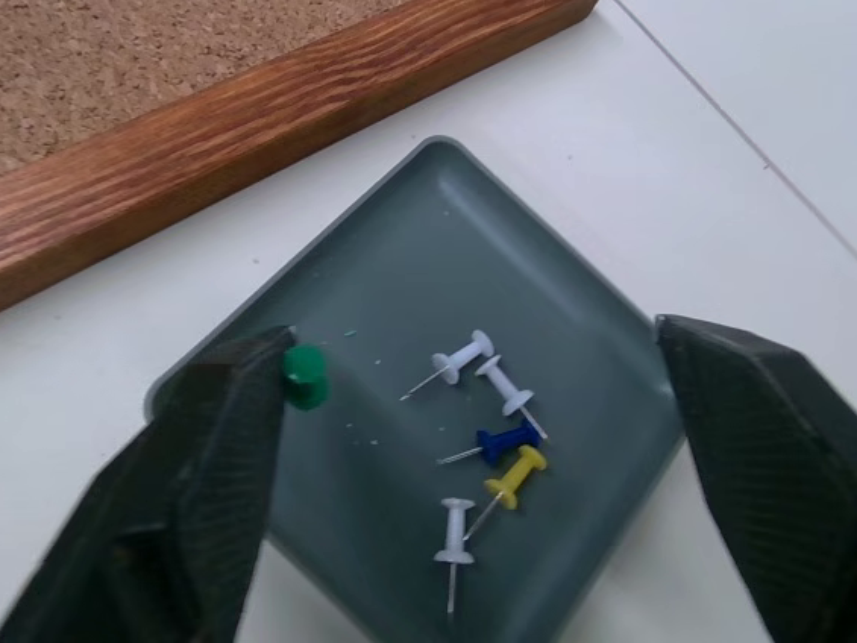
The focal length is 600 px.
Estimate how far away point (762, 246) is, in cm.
18.5
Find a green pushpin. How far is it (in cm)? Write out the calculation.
Location: (302, 363)
Edges: (300, 347), (309, 408)
Span in the image = sqrt((309 - 300)**2 + (408 - 347)**2) = 62 px
True span ~ 1.1 cm
Depth = focal length * true span / span in the image = 600 * 1.1 / 62 = 10.6 cm
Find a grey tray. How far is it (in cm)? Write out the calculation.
Location: (437, 257)
Edges: (288, 266), (600, 566)
Span in the image = sqrt((600 - 288)**2 + (566 - 266)**2) = 433 px
True span ~ 9.9 cm
Depth = focal length * true span / span in the image = 600 * 9.9 / 433 = 13.7 cm
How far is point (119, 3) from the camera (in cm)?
13.8
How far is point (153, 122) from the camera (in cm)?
13.0
